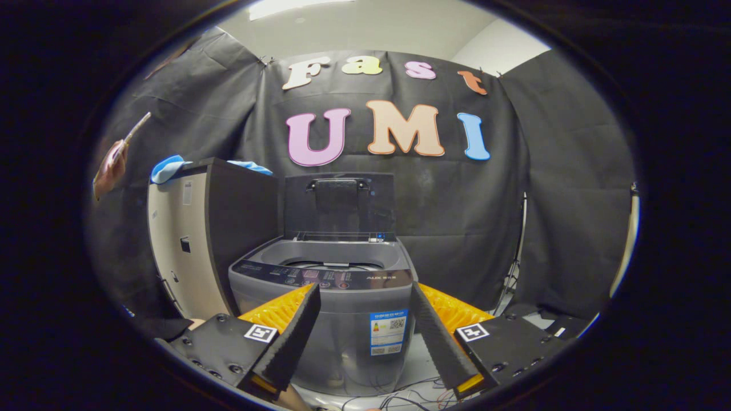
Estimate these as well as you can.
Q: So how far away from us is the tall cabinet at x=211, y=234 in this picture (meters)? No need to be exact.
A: 0.29 m
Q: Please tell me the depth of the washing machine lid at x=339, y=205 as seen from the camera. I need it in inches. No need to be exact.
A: 25 in
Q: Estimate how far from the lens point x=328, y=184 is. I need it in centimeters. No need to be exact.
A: 63 cm
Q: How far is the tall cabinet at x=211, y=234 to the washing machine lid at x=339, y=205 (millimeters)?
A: 427 mm
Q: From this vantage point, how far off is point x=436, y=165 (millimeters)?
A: 773 mm
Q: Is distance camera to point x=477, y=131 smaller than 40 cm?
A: Nope
